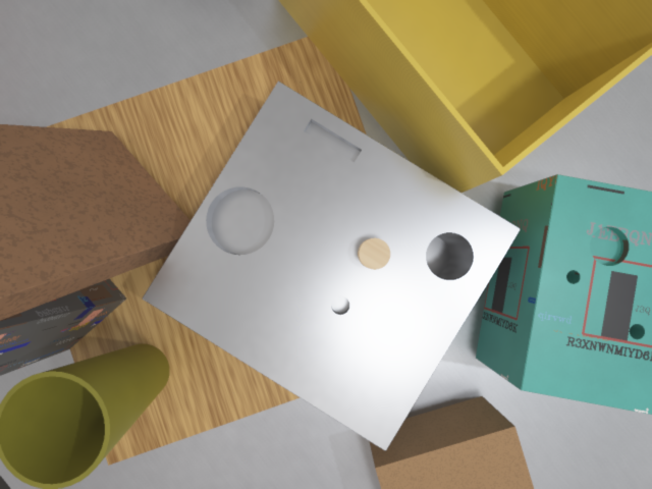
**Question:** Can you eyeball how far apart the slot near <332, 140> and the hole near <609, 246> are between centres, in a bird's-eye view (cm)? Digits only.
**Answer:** 20.5

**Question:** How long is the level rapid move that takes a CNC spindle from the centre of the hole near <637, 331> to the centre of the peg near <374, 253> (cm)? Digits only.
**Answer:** 18.5

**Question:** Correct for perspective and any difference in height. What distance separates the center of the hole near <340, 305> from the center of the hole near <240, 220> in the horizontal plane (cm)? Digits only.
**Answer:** 9.6

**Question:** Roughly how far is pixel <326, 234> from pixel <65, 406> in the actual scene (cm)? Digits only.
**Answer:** 22.6

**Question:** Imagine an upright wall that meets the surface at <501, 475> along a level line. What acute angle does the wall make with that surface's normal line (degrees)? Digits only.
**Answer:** 0

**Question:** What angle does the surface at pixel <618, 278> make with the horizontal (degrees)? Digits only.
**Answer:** 0

